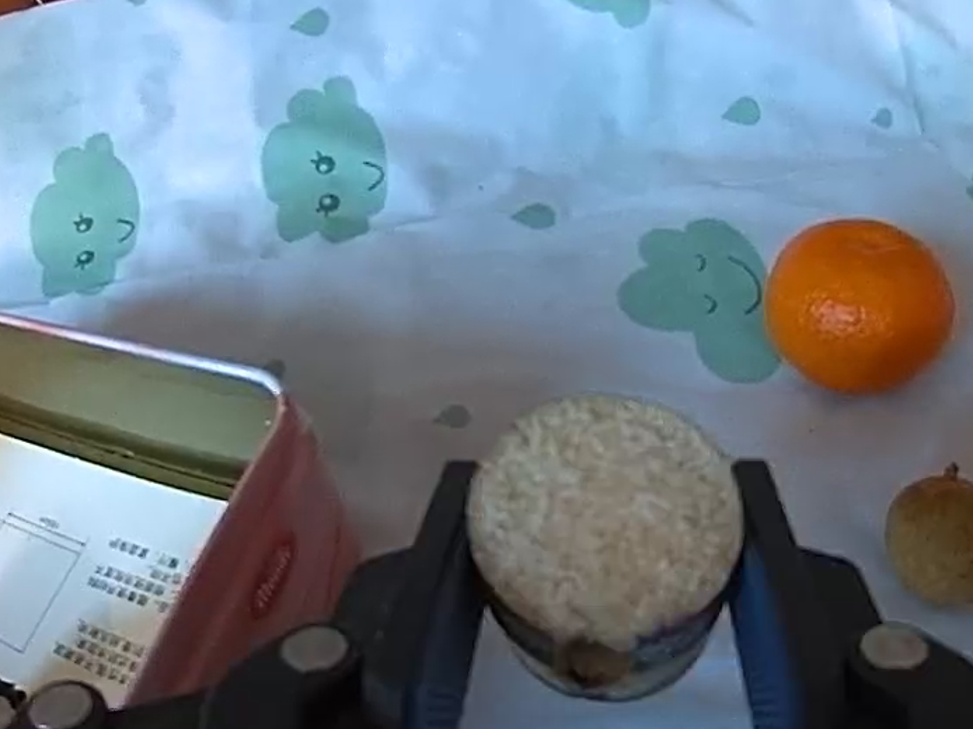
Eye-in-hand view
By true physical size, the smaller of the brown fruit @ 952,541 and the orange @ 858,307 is the brown fruit.
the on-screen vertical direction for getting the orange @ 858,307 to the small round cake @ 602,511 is down
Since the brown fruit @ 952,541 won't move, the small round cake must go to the right in the image to meet it.
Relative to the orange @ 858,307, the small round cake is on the left in the image.
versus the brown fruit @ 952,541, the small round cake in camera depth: closer
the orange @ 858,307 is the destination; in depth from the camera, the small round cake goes farther
